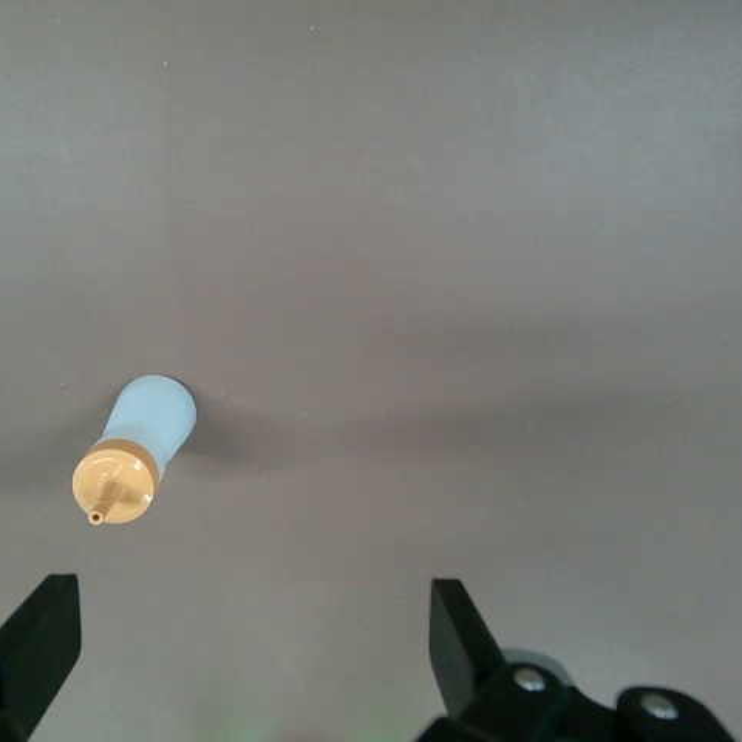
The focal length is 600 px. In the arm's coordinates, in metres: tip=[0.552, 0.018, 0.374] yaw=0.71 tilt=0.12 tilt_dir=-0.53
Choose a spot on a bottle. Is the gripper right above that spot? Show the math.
Bottle: pixel (118, 475)
Going straight down, the gripper lands at: (265, 346)
Gap right in the image ≈ -0.095 m
Gap up in the image ≈ -0.053 m
Image right, in the arm's axes = (cos(yaw), sin(yaw)) = (cos(0.71), sin(0.71)) = (0.758, 0.652)
Image up, in the arm's axes = (-sin(yaw), cos(yaw)) = (-0.652, 0.758)
Move = gap right * image right + gap up * image up = -0.095 * (0.758, 0.652) + (-0.053) * (-0.652, 0.758) = (-0.037, -0.102) m
New position = tip + move = (0.552, 0.018) + (-0.037, -0.102) = (0.515, -0.084) m
Length of the move = sqrt((-0.037)^2 + (-0.102)^2) = 0.109 m
Lined up (within 0.02 m)? 0.109 >= 0.02, so no
